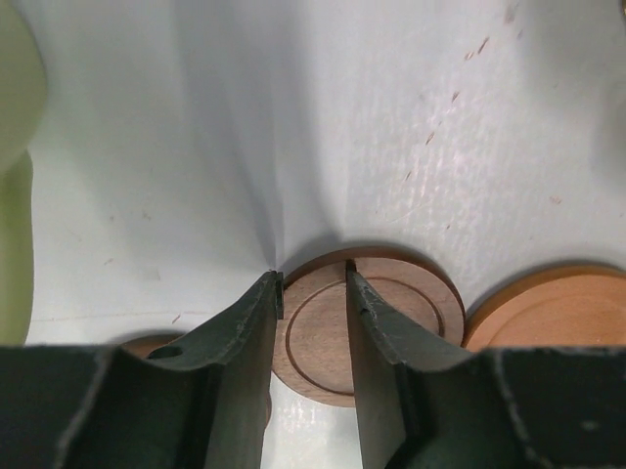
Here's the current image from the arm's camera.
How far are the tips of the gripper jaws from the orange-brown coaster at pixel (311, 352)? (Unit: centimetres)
About 4.1 cm.
